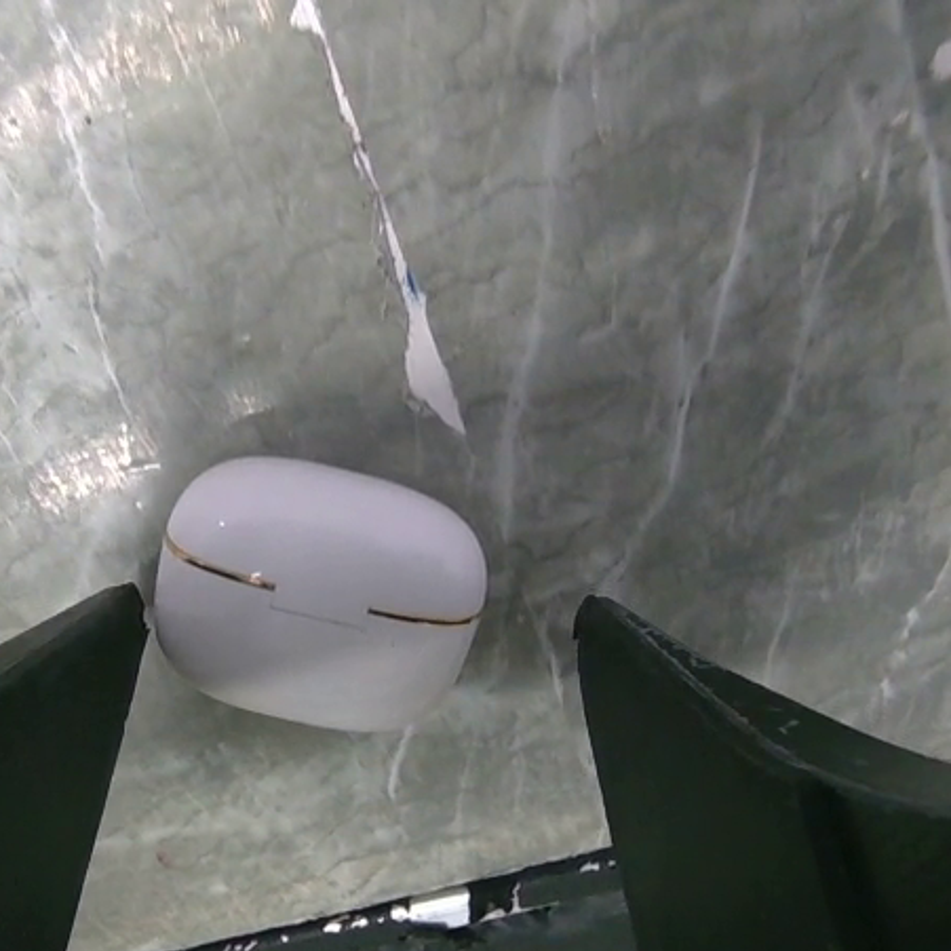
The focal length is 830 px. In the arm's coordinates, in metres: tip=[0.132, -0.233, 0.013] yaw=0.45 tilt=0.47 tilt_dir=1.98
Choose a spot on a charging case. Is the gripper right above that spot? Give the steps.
Charging case: pixel (321, 591)
Where the gripper would land: (358, 609)
Gap right in the image ≈ -0.005 m
Gap up in the image ≈ 0.013 m
Image right, in the arm's axes = (cos(yaw), sin(yaw)) = (cos(0.45), sin(0.45)) = (0.900, 0.435)
Image up, in the arm's axes = (-sin(yaw), cos(yaw)) = (-0.435, 0.900)
Move = gap right × image right + gap up × image up = -0.005 × (0.900, 0.435) + 0.013 × (-0.435, 0.900) = (-0.010, 0.010) m
Target = tip + move = (0.132, -0.233) + (-0.010, 0.010) = (0.122, -0.223) m
Length of the move = √((-0.010)² + 0.010²) = 0.014 m
Lined up (within 0.02 m)? 0.014 < 0.02, so yes
